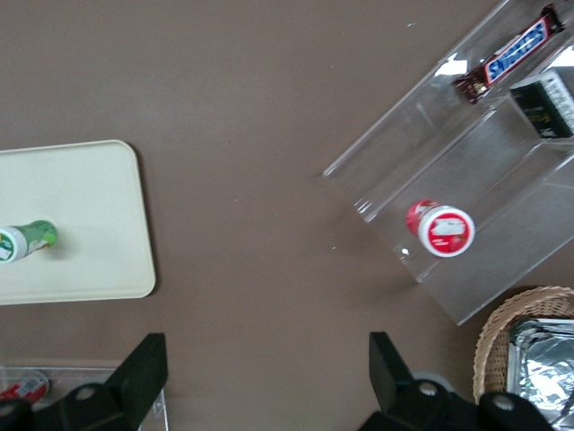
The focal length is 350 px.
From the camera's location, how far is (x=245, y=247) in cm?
56.9

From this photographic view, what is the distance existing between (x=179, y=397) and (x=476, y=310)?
526 millimetres

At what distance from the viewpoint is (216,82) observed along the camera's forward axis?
527mm

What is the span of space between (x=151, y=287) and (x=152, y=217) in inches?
4.75

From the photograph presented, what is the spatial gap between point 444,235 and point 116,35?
551mm

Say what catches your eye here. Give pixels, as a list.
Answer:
- clear stand [484,180]

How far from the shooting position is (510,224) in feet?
1.380

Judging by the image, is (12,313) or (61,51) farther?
(12,313)

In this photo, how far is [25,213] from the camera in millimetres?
589

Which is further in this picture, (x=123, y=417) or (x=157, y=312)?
(x=157, y=312)

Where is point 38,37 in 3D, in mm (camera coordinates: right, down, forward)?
(-397, -280, 537)

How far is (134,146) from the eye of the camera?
55.5 cm

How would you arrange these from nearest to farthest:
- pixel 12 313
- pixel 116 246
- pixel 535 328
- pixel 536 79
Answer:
1. pixel 536 79
2. pixel 535 328
3. pixel 116 246
4. pixel 12 313

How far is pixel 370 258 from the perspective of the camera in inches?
21.86

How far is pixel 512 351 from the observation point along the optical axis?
0.490m

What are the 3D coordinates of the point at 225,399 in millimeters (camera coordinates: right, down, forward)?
(-118, 330, 620)

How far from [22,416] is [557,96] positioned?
1.577 ft

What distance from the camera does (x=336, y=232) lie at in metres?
0.552
